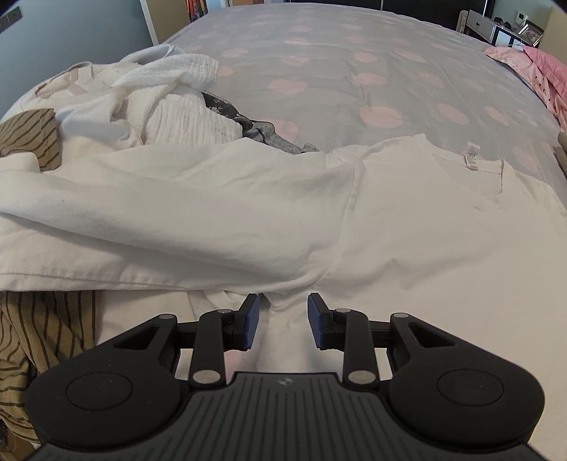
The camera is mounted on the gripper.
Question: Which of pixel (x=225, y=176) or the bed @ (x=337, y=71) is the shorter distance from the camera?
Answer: pixel (x=225, y=176)

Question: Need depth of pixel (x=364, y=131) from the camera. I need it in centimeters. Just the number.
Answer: 36.6

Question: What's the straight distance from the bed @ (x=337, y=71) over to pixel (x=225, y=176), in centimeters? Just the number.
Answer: 42.1

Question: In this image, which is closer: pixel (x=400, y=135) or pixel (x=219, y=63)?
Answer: pixel (x=400, y=135)

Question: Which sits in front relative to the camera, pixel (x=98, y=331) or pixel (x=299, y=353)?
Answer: pixel (x=98, y=331)

